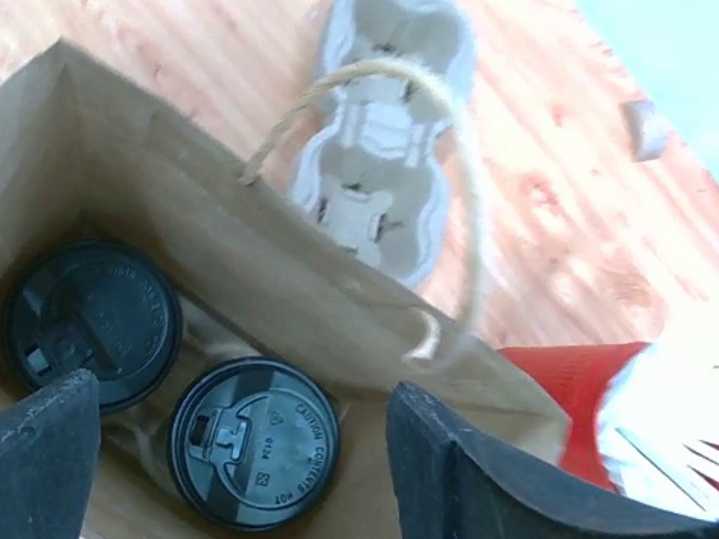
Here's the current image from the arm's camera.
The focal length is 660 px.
Question: Would the black plastic lid at x=253, y=436 go between two walls 20 cm apart?
Answer: yes

Question: Quick one: the black plastic lid at x=253, y=436 or the bag, which is farther out from the camera? Answer in a sentence.
Answer: Of the bag and the black plastic lid at x=253, y=436, the one with the larger depth is the black plastic lid.

